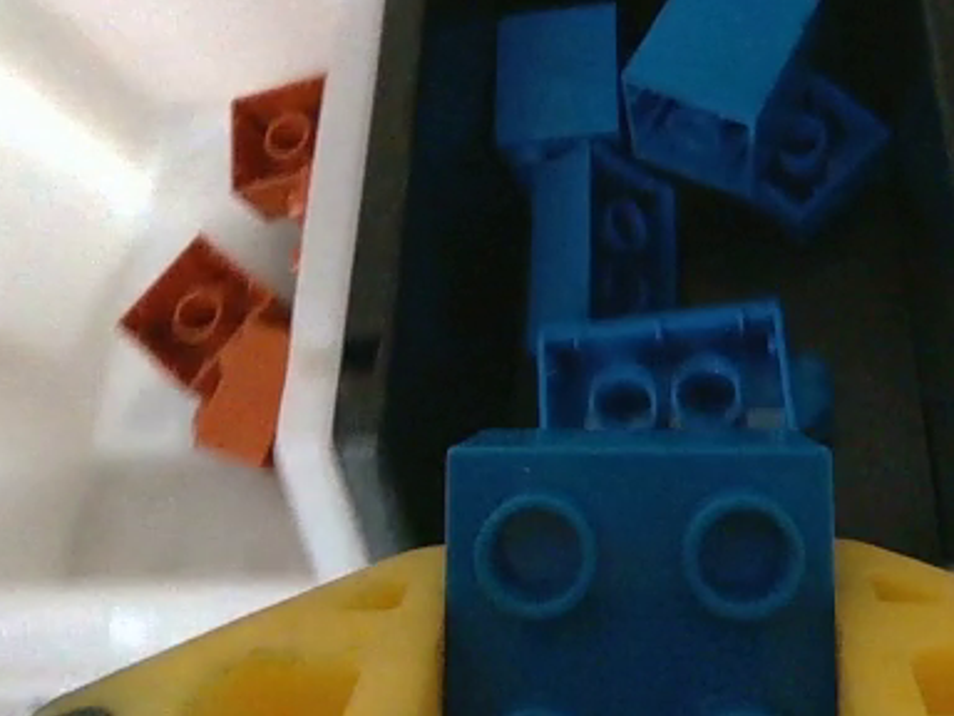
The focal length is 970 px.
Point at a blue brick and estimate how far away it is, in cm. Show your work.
Position in the image: (642, 607)
Edge pixels: (445, 627), (833, 627)
Size in the image = 833 - 445 = 388 px
True size ≈ 3.0 cm
Distance from the camera = focal length * true size / size in the image = 970 * 3.0 / 388 = 7.5 cm
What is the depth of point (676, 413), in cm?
18.1
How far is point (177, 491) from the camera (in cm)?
25.2
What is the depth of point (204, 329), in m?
0.24
